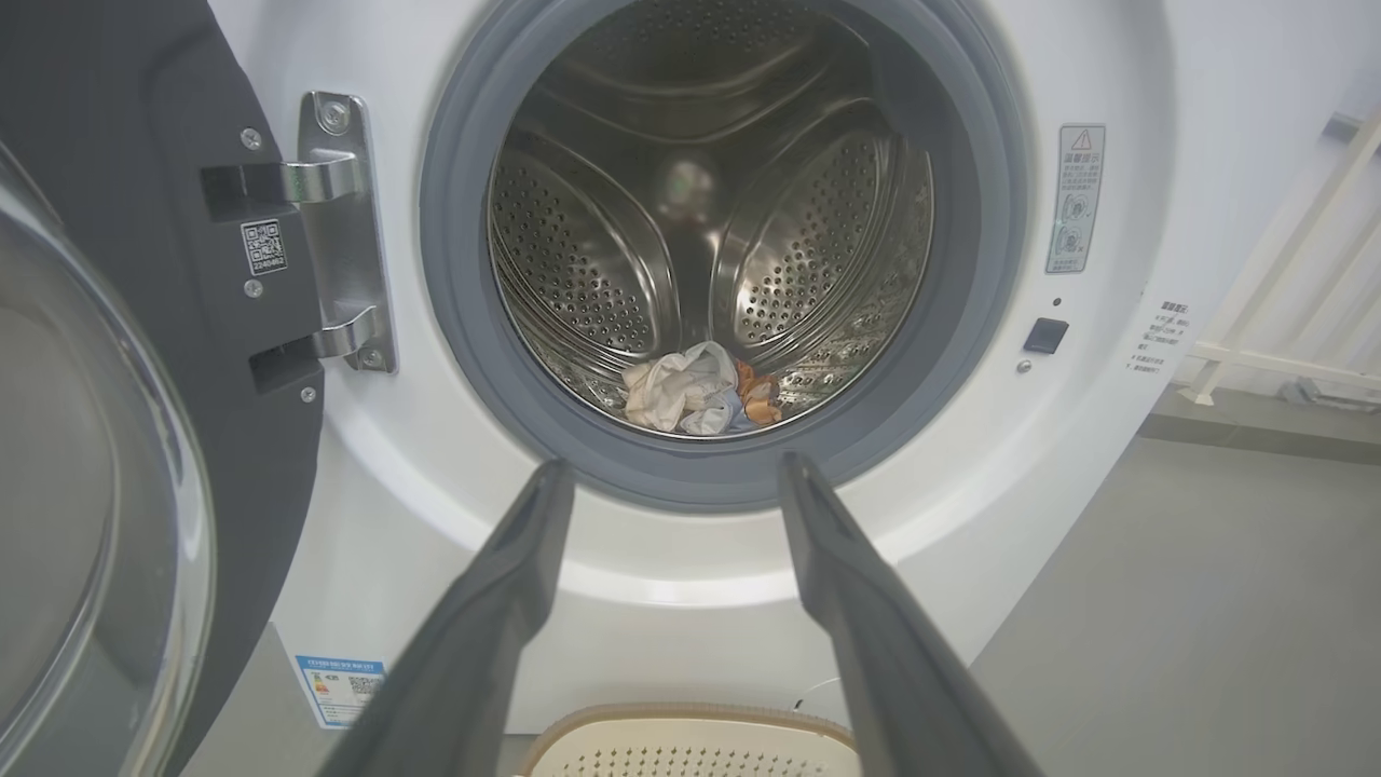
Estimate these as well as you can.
[request] The garment near (673, 384) — how long is it (cm)? Roughly is fine. Answer in JSON.
[reply] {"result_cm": 10}
[request] would the garment near (673, 384) be more than 8.6 centimeters across
Answer in JSON.
[reply] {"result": false}
[request] Tell me the distance between the camera and the garment near (673, 384). Use cm. Roughly is fine. Answer in JSON.
[reply] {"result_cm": 46}
